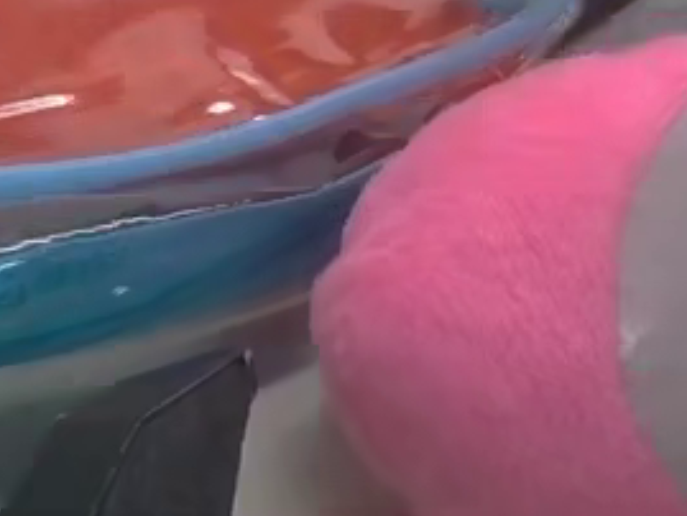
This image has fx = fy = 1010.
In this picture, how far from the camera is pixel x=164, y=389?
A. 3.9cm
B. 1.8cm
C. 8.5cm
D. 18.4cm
C
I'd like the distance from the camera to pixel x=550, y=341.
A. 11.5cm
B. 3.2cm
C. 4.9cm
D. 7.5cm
A
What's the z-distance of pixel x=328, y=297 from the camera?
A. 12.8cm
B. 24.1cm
A
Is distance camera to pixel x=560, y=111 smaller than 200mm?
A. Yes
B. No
A
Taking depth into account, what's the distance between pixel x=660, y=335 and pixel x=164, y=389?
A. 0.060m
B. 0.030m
A
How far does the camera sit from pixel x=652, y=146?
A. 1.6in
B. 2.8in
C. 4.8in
C
